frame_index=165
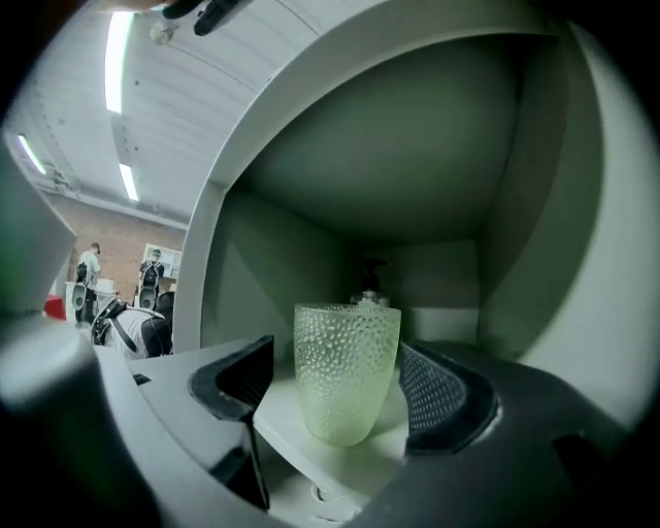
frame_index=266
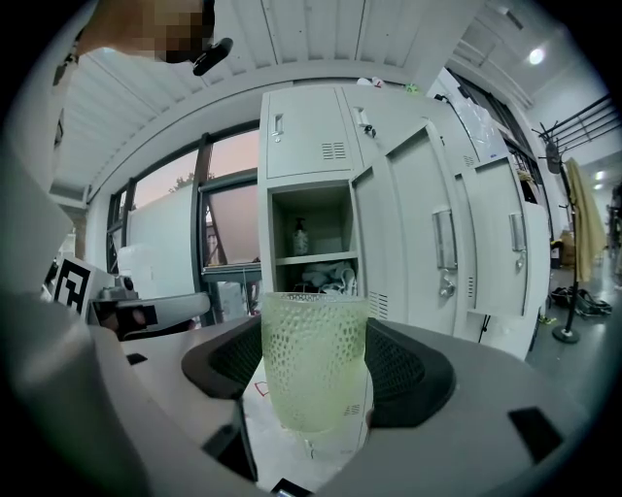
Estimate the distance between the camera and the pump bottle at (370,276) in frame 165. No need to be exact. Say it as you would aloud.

two hundred eighty-one millimetres

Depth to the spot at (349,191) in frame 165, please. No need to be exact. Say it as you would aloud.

one hundred seventy-nine millimetres

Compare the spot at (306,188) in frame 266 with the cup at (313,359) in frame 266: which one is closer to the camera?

the cup at (313,359) in frame 266

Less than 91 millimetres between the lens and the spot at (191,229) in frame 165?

no

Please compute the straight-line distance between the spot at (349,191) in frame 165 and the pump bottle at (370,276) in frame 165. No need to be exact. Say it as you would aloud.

one hundred fifty-nine millimetres

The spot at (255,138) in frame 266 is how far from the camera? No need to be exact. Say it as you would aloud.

one thousand two hundred fifty-eight millimetres

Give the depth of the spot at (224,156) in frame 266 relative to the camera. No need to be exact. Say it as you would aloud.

one thousand two hundred sixty-five millimetres

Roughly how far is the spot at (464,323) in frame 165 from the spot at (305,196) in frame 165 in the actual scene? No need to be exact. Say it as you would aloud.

three hundred eighty-seven millimetres

